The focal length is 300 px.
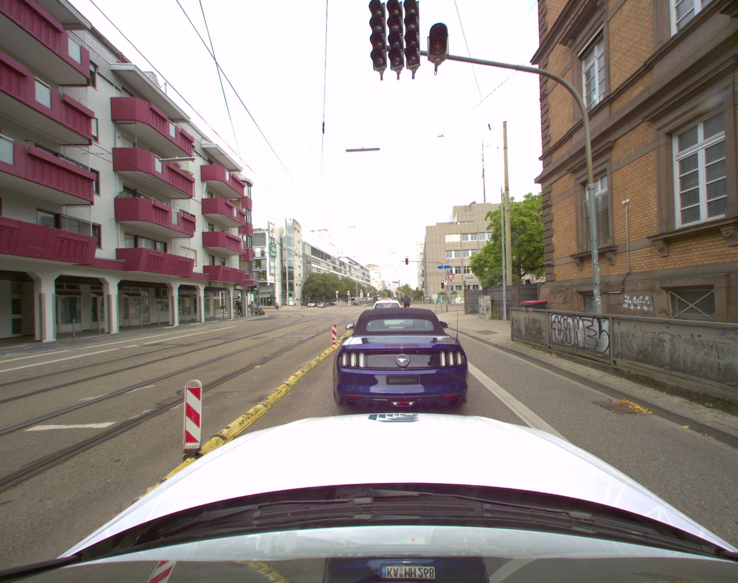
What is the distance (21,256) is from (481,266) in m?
26.8

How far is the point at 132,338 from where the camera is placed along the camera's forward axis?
52.4ft

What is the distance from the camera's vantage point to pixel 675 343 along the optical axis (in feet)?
12.9

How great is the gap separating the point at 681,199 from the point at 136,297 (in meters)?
30.1

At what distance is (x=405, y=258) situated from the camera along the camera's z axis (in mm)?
29266

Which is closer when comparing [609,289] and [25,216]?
[609,289]

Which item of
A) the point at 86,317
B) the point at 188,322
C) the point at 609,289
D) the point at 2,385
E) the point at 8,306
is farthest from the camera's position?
the point at 188,322

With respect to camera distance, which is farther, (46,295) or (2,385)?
(46,295)

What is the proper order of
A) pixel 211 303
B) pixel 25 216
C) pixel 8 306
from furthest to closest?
pixel 211 303
pixel 8 306
pixel 25 216

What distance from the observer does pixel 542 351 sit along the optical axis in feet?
24.1

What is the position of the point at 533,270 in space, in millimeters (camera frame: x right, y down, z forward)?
(16934, -2086, 30123)

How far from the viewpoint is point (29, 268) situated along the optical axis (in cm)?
1373

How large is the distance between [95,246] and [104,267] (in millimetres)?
1941

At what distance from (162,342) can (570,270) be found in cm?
1654

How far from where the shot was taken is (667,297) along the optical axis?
21.8 feet

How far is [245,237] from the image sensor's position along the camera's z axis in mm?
33460

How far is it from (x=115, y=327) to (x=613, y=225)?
76.2 ft

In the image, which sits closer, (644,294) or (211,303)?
(644,294)

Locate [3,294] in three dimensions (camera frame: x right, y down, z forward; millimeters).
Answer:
(-17909, 155, 16268)

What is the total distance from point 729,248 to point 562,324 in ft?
10.9

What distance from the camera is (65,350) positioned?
490 inches

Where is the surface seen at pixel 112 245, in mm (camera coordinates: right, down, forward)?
(-13964, -2430, 17739)

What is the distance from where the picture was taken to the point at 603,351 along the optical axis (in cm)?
534
